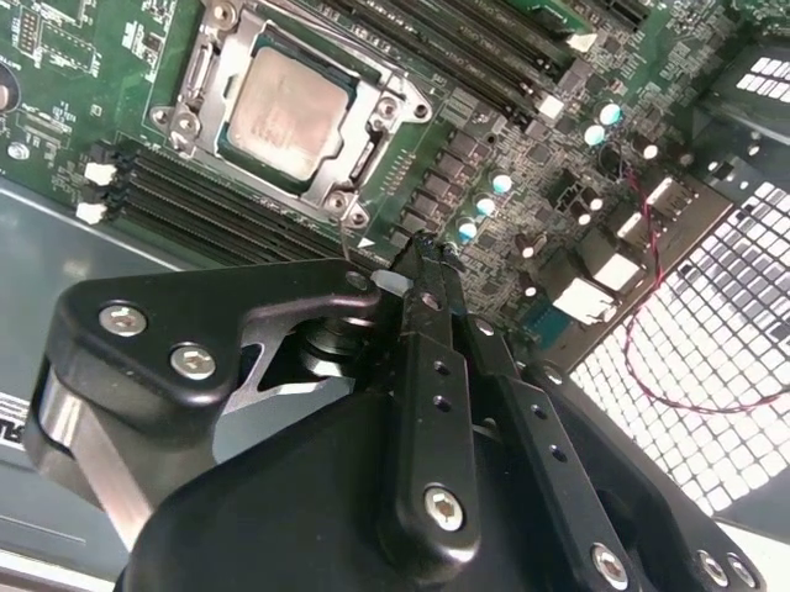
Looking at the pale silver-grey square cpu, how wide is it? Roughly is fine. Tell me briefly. Around 43 millimeters, I'd say.
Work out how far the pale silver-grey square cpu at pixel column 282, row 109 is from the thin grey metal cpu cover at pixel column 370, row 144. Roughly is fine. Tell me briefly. Looks like 38 millimeters.
